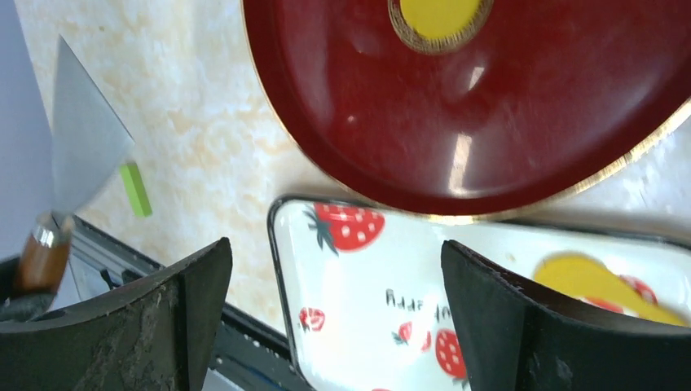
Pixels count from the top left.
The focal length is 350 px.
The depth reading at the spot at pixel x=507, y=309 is 90 mm.
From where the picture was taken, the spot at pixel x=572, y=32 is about 203 mm away.
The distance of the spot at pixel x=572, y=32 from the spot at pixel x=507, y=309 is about 191 mm.
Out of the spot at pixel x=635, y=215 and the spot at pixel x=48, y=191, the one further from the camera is the spot at pixel x=48, y=191.
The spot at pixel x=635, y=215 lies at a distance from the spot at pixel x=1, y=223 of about 870 mm.
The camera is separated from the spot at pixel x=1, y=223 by 603 mm.
